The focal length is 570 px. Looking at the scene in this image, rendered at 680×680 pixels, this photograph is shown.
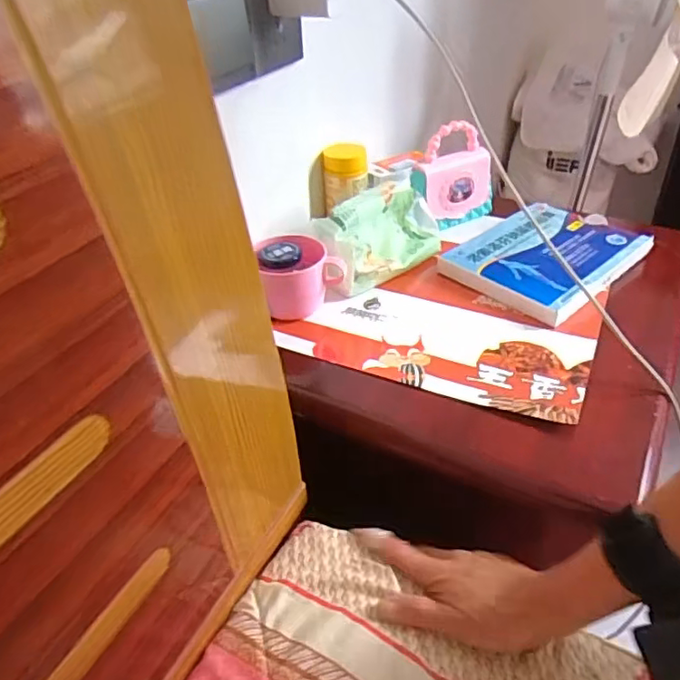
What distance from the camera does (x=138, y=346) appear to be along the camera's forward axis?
0.938ft

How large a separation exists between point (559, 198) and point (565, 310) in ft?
3.092

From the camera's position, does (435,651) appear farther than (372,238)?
No

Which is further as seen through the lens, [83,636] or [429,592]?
[429,592]

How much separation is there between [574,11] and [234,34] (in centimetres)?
127.5

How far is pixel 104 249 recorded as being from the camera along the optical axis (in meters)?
0.261

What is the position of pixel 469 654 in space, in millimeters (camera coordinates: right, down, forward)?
(85, 207, 376)

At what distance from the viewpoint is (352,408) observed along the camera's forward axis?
0.499 m

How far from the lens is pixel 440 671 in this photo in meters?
0.371

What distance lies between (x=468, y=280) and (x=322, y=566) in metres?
0.339

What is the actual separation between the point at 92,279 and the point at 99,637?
0.194 meters

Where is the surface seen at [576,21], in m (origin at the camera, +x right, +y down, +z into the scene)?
(0.596, -0.804, 1.441)

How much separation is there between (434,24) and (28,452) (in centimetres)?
139.1

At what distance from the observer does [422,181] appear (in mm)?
680

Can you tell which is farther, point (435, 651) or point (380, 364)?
point (380, 364)

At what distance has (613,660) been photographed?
1.222ft

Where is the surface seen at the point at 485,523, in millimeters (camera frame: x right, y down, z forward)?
(148, 187, 582)

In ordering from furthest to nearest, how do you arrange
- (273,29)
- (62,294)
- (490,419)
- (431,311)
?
1. (431,311)
2. (273,29)
3. (490,419)
4. (62,294)

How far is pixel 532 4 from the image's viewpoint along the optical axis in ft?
4.464

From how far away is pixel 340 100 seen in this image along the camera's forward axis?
3.215 feet

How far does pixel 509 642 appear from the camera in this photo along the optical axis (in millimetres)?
360

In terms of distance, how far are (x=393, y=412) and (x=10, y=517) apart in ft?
1.014

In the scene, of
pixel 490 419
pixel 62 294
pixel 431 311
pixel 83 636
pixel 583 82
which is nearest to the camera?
pixel 62 294
